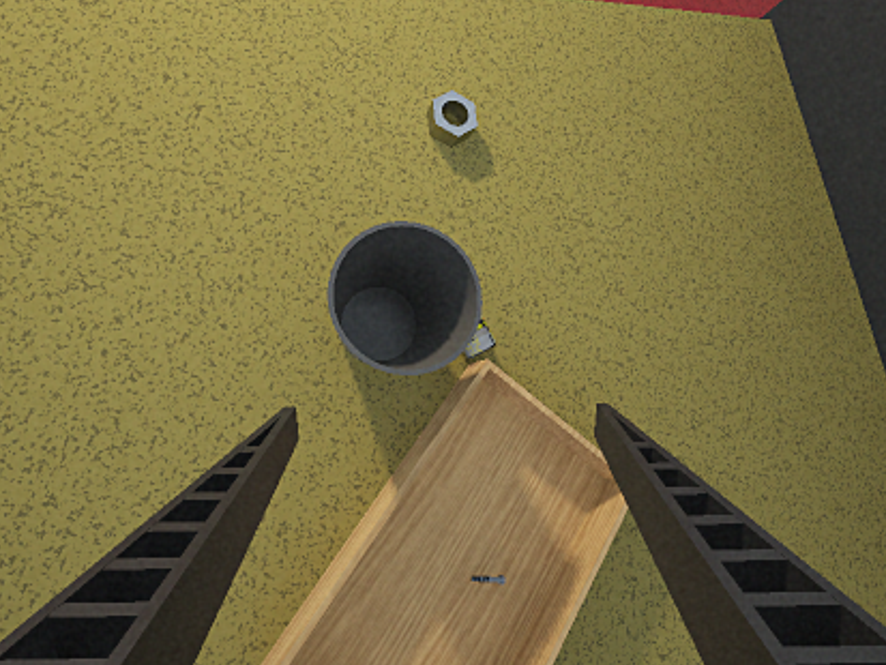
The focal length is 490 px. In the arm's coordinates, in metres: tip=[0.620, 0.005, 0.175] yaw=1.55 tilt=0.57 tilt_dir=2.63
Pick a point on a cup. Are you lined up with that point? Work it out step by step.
Cup: at (404, 299)
Where the gripper would land: (365, 412)
Gap right in the image ~ 0.027 m
Gap up in the image ~ 0.088 m
Image right, in the arm's axes = (cos(yaw), sin(yaw)) = (cos(1.55), sin(1.55)) = (0.021, 1.000)
Image up, in the arm's axes = (-sin(yaw), cos(yaw)) = (-1.000, 0.021)
Move = gap right * image right + gap up * image up = 0.027 * (0.021, 1.000) + 0.088 * (-1.000, 0.021) = (-0.087, 0.029) m
New position = tip + move = (0.620, 0.005) + (-0.087, 0.029) = (0.533, 0.034) m
Distance to move = sqrt((-0.087)**2 + 0.029**2) = 0.092 m
Lined up (within 0.02 m)? 0.092 >= 0.02, so no
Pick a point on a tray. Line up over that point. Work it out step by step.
Tray: at (445, 535)
Where the gripper would land: (365, 412)
Gap right in the image ~ 0.061 m
Gap up in the image ~ -0.089 m
Image right, in the arm's axes = (cos(yaw), sin(yaw)) = (cos(1.55), sin(1.55)) = (0.021, 1.000)
Image up, in the arm's axes = (-sin(yaw), cos(yaw)) = (-1.000, 0.021)
Move = gap right * image right + gap up * image up = 0.061 * (0.021, 1.000) + (-0.089) * (-1.000, 0.021) = (0.090, 0.059) m
New position = tip + move = (0.620, 0.005) + (0.090, 0.059) = (0.710, 0.064) m
Distance to move = sqrt(0.090**2 + 0.059**2) = 0.108 m
Lined up before the move (within 0.02 m)? 0.108 >= 0.02, so no
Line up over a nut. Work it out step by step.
Nut: at (460, 112)
Where the gripper would land: (365, 412)
Gap right in the image ~ 0.076 m
Gap up in the image ~ 0.261 m
Image right, in the arm's axes = (cos(yaw), sin(yaw)) = (cos(1.55), sin(1.55)) = (0.021, 1.000)
Image up, in the arm's axes = (-sin(yaw), cos(yaw)) = (-1.000, 0.021)
Move = gap right * image right + gap up * image up = 0.076 * (0.021, 1.000) + 0.261 * (-1.000, 0.021) = (-0.259, 0.081) m
New position = tip + move = (0.620, 0.005) + (-0.259, 0.081) = (0.361, 0.086) m
Distance to move = sqrt((-0.259)**2 + 0.081**2) = 0.271 m
Lined up before the move (within 0.02 m)? 0.271 >= 0.02, so no
